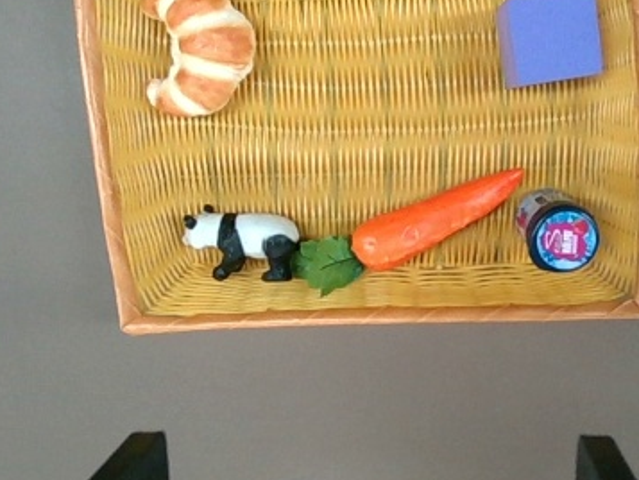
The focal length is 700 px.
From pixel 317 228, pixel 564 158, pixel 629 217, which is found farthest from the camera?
pixel 317 228

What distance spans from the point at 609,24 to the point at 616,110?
62 millimetres

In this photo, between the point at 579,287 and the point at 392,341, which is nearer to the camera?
the point at 579,287

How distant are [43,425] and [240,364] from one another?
178 mm

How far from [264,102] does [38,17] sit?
189mm

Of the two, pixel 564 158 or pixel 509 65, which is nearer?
pixel 509 65

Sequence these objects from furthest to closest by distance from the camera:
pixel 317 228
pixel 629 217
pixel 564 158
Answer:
1. pixel 317 228
2. pixel 564 158
3. pixel 629 217

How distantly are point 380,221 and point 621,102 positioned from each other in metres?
0.20

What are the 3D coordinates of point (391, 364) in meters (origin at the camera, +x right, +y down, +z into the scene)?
(0.060, 0.103, 0.579)

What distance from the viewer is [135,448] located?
0.15 metres

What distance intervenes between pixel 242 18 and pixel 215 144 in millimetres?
102

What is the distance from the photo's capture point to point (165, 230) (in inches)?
22.28

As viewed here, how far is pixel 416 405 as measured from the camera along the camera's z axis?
1.909 ft

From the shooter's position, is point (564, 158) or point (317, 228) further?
point (317, 228)

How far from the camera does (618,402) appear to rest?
55.7 centimetres

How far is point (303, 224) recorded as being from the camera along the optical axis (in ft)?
1.86

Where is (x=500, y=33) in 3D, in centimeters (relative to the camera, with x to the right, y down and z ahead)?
(13.3, -15.3, 49.5)

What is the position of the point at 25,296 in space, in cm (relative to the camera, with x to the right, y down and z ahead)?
(-24.0, 4.6, 61.1)

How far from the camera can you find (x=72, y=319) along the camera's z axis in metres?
0.61

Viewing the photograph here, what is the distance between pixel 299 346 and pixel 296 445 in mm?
87

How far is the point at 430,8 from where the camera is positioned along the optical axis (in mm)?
524

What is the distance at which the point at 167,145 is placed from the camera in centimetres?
56.4

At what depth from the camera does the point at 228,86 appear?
520 millimetres
